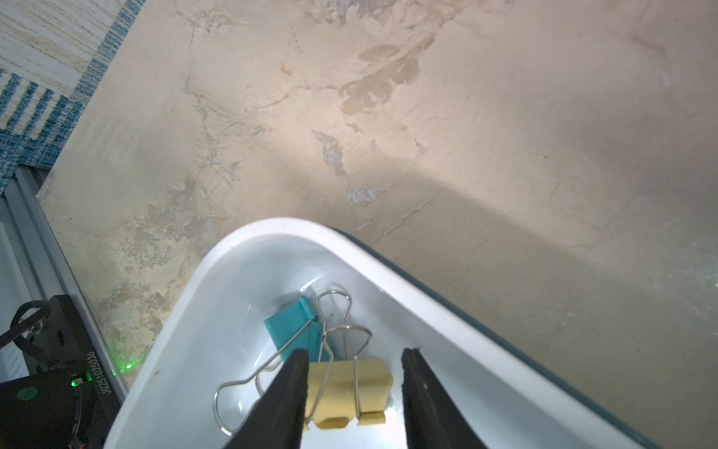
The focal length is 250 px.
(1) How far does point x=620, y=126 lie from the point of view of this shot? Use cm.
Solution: 12.8
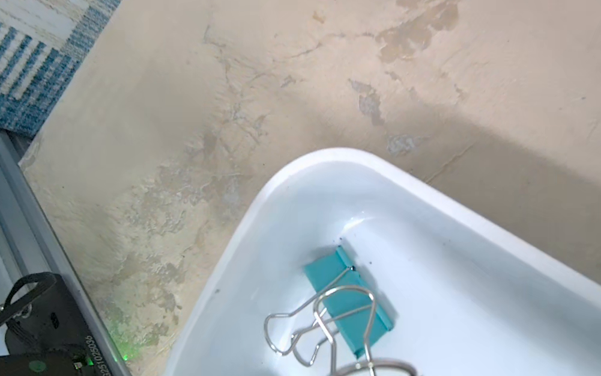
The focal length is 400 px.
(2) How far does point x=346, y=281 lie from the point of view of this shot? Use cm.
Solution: 22.2
